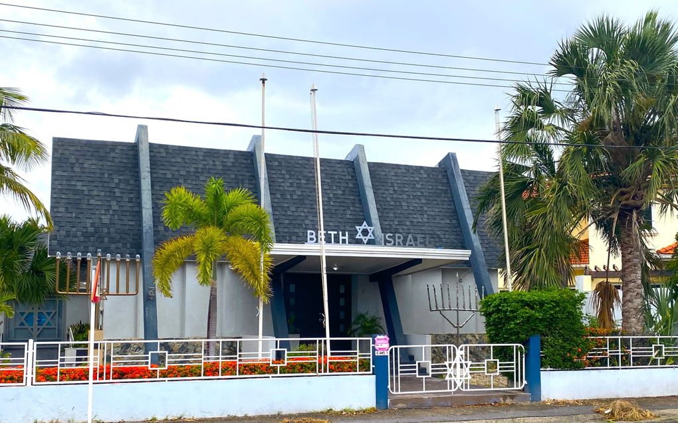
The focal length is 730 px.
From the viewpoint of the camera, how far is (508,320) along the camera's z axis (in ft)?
52.1

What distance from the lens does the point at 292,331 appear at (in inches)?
890

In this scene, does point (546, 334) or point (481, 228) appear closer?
point (546, 334)

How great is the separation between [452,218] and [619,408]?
10.6 m

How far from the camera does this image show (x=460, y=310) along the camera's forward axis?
68.5 ft

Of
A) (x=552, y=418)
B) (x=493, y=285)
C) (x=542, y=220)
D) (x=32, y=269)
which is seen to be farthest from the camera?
(x=493, y=285)

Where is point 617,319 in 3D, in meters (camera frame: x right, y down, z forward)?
(8.37, 3.23, 21.92)

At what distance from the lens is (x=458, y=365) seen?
1537 cm

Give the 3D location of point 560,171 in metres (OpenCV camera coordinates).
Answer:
(5.11, -0.92, 16.84)

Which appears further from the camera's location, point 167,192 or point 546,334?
point 167,192

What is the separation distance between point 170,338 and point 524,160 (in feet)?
34.8

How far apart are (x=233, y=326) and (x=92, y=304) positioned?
9806 mm

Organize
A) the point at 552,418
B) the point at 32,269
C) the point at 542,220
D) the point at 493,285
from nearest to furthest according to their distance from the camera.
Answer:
the point at 552,418 < the point at 542,220 < the point at 32,269 < the point at 493,285

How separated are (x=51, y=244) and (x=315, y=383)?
8966 millimetres

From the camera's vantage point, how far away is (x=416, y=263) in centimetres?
2045

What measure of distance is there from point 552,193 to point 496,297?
2697 millimetres

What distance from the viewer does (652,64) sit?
16812mm

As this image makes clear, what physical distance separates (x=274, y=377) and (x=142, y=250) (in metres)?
7.26

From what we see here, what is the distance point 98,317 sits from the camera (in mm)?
19438

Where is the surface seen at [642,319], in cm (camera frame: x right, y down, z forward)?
(702, 250, 1689)

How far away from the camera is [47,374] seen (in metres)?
13.3

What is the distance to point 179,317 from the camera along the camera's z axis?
20594 mm
